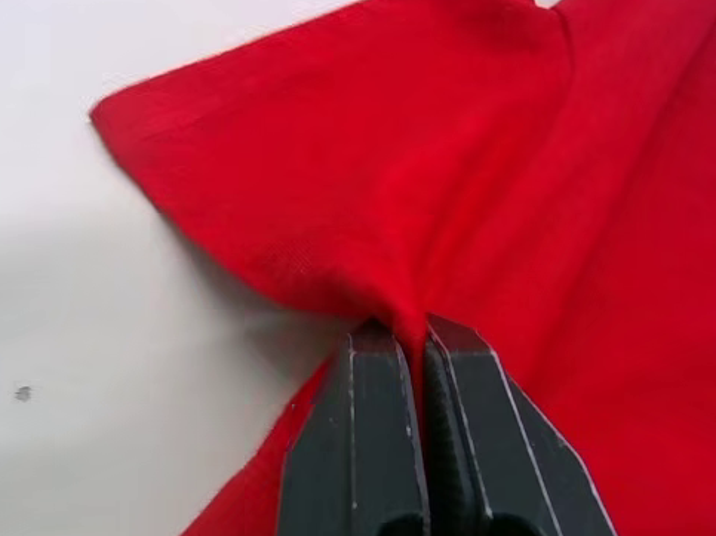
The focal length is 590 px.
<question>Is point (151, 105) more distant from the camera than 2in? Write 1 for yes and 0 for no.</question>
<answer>1</answer>
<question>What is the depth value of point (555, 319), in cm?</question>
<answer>about 11.1cm</answer>
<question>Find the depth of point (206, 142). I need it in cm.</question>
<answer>about 13.6cm</answer>
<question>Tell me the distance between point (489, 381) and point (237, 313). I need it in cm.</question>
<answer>about 5.9cm</answer>
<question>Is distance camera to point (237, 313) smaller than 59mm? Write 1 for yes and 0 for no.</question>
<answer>0</answer>
